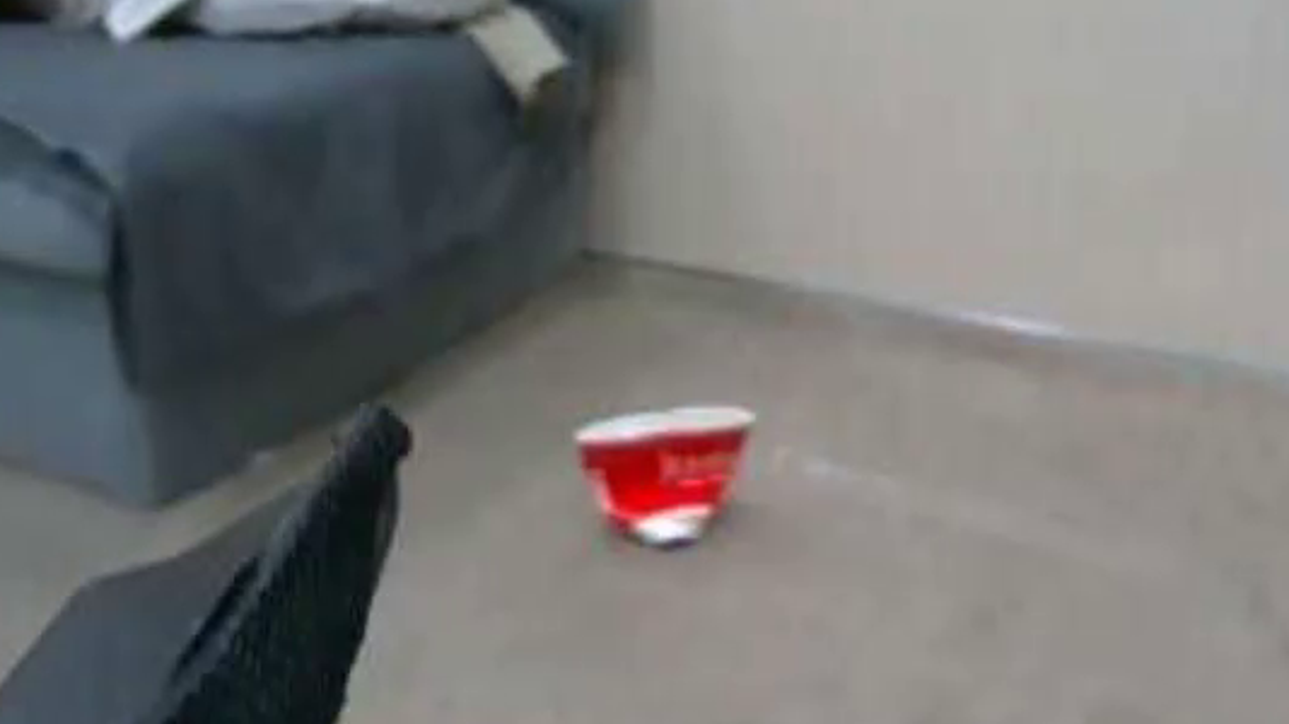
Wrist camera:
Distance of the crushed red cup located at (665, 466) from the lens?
Its depth is about 105.9 cm.
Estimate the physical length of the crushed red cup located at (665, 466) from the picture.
I make the crushed red cup located at (665, 466) about 13.0 cm.
